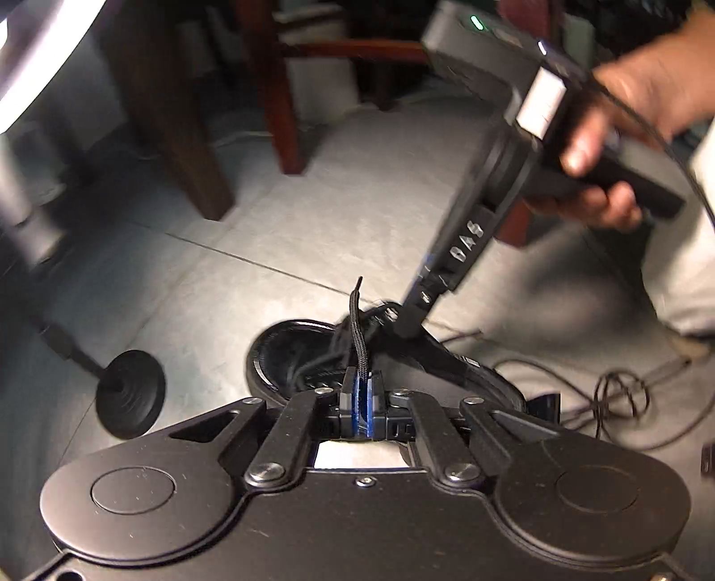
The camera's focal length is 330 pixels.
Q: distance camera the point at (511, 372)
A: 0.295 m
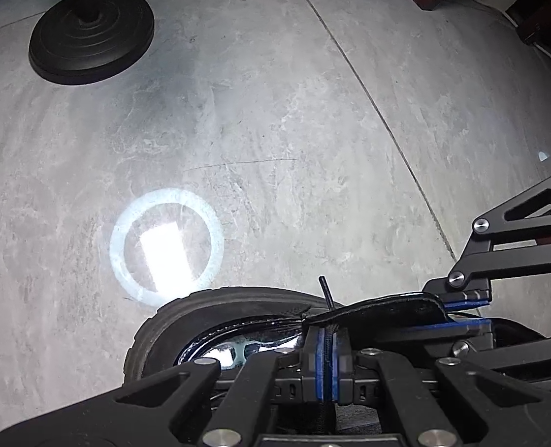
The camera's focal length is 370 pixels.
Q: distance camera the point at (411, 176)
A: 0.312 m
